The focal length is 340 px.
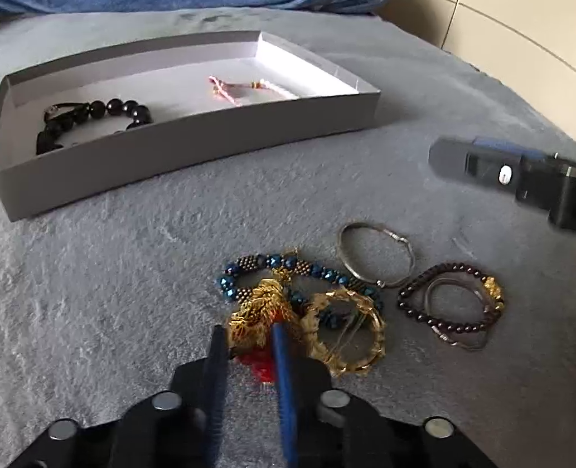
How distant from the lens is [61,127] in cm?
20.7

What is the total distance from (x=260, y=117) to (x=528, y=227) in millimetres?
240

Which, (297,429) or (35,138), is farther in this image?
(35,138)

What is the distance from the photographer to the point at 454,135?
34.5cm

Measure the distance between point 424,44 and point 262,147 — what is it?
816 mm

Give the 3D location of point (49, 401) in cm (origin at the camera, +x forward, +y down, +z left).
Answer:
(9.4, 6.3, 8.8)

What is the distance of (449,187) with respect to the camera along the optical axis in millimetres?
256

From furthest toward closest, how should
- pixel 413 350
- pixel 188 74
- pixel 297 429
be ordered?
pixel 188 74
pixel 413 350
pixel 297 429

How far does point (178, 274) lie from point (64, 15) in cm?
83.2

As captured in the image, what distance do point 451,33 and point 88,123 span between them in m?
1.606

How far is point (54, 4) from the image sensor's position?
57.8 centimetres

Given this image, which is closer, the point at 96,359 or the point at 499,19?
the point at 96,359

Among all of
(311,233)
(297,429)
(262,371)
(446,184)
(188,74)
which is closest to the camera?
(297,429)

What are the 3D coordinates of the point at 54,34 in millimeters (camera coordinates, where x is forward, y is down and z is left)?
(429, -367, 400)

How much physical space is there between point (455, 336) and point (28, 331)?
0.200 meters

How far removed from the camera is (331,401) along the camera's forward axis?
0.073 metres

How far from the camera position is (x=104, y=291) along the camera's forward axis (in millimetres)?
134

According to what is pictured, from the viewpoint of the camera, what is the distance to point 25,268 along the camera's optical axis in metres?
0.131

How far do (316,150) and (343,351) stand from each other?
6.15 inches

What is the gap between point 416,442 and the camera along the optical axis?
64mm

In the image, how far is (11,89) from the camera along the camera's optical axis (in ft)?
0.727

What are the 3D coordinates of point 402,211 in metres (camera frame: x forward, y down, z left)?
(0.218, -0.015, -0.076)
